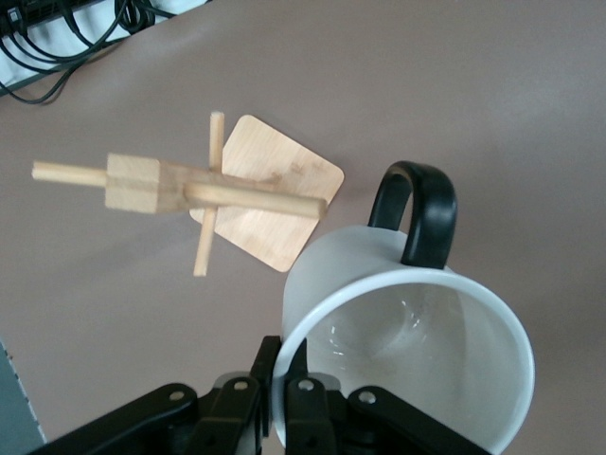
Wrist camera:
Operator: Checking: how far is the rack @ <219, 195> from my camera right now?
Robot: 19.0 centimetres
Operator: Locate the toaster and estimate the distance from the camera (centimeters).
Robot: I'd need a view that shows the toaster, and this one doesn't.
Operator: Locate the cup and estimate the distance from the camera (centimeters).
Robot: <349, 275>, 13.5 centimetres
